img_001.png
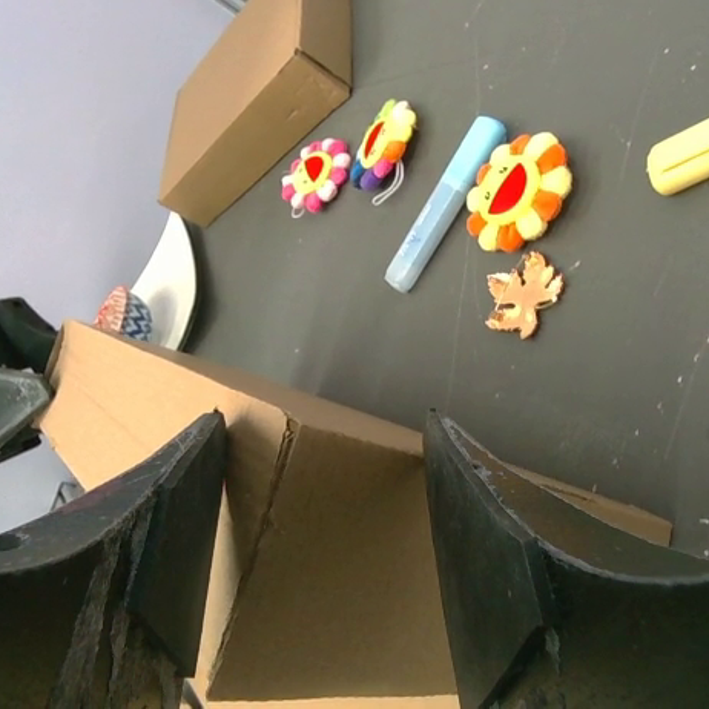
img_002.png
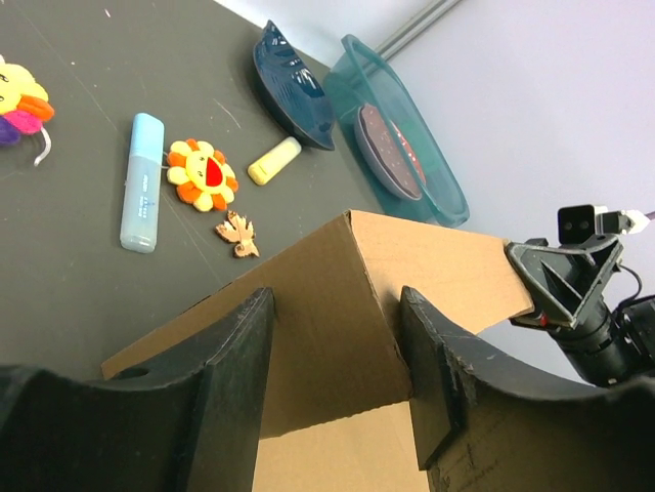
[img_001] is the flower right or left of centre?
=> right
